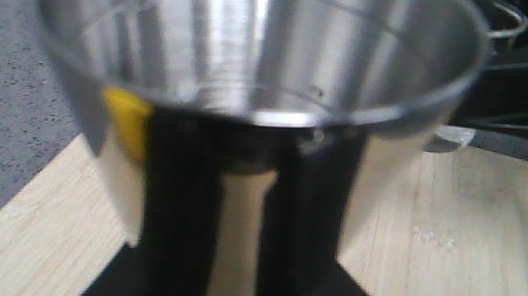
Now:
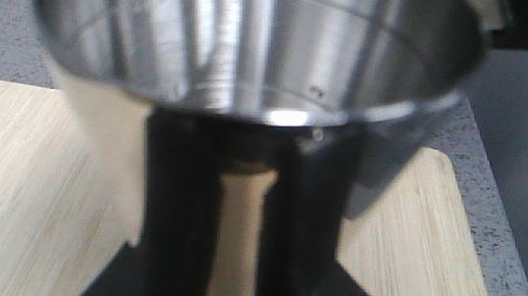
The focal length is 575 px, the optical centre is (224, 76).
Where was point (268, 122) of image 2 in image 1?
moved
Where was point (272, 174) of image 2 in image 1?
moved
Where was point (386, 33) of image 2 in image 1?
moved
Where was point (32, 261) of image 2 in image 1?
hidden
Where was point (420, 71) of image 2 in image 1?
moved
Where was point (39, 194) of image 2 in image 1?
hidden
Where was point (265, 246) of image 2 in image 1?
on the gripper
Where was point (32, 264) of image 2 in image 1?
hidden
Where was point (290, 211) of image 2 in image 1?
on the gripper
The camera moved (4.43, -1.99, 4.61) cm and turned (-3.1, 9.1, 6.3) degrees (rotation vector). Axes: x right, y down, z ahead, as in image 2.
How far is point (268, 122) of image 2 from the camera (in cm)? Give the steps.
In image 1: it moved, so can't triangulate
Depth ~ 5.7 cm
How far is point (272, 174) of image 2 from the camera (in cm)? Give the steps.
In image 1: it moved, so can't triangulate
Depth ~ 5.9 cm
